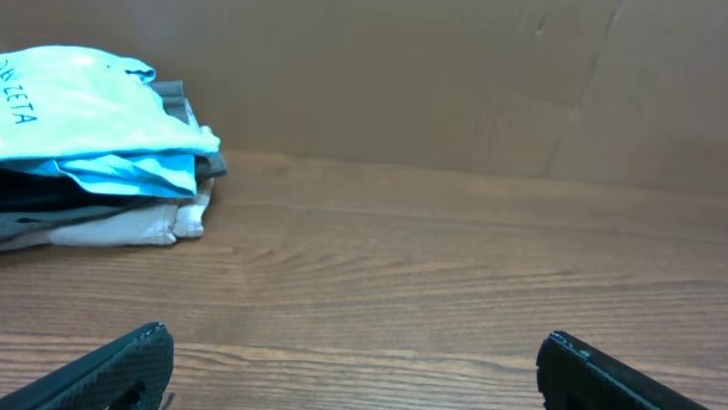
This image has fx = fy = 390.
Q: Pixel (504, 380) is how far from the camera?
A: The camera is 29.3cm from pixel (504, 380).
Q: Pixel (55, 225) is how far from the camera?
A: The camera is 34.0cm from pixel (55, 225).
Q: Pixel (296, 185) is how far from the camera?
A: The camera is 52.3cm from pixel (296, 185).
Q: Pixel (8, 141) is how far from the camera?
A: The camera is 28.5cm from pixel (8, 141).
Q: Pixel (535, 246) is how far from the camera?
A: The camera is 46.6cm from pixel (535, 246).
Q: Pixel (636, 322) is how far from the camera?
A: The camera is 36.9cm from pixel (636, 322).
